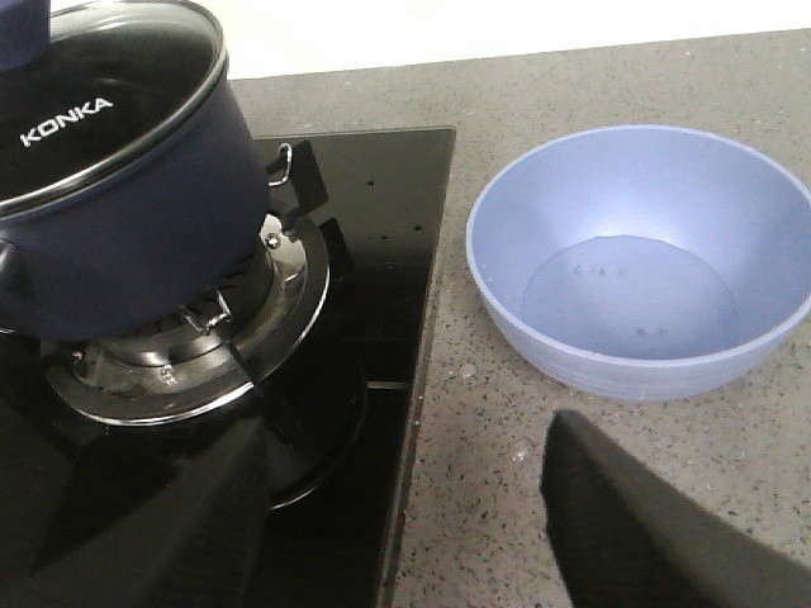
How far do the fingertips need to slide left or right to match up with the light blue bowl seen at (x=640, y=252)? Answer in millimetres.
131 millimetres to the right or so.
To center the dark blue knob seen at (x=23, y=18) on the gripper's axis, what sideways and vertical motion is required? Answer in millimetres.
It's 147 millimetres to the left and 85 millimetres up in the gripper's frame.
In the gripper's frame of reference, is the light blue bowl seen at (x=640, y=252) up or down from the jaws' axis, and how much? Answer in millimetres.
Move 31 millimetres down.
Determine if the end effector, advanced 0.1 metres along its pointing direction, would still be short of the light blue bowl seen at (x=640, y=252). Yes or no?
yes
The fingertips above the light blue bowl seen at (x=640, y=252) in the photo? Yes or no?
No.
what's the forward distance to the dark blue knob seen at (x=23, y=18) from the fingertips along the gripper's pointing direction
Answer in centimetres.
It's 16.5 centimetres.
